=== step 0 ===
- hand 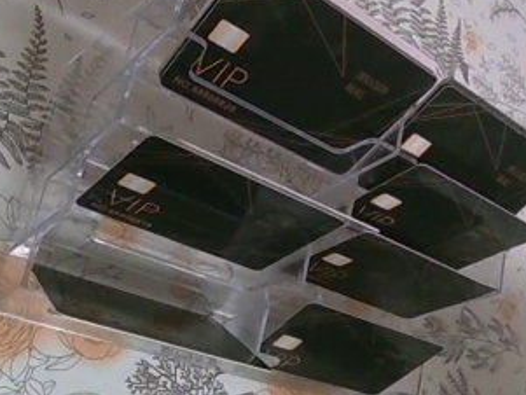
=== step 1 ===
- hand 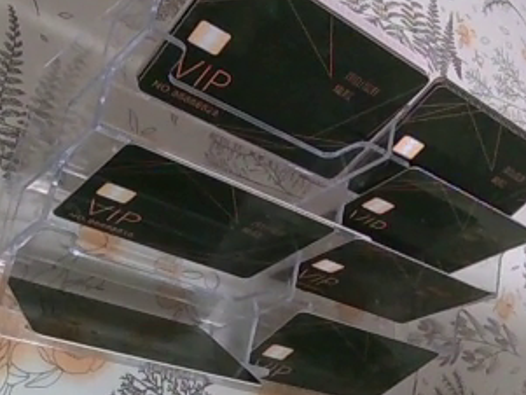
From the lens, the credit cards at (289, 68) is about 220 millimeters away.
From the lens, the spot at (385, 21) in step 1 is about 411 millimeters away.
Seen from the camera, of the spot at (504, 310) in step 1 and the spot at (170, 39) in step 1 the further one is the spot at (504, 310) in step 1.
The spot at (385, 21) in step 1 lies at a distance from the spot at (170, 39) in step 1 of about 249 millimeters.
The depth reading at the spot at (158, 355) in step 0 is 284 millimeters.
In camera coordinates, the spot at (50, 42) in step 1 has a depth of 275 millimeters.
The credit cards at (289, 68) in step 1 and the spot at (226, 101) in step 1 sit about 23 millimeters from each other.
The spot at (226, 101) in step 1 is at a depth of 224 millimeters.
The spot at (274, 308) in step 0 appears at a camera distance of 280 millimeters.
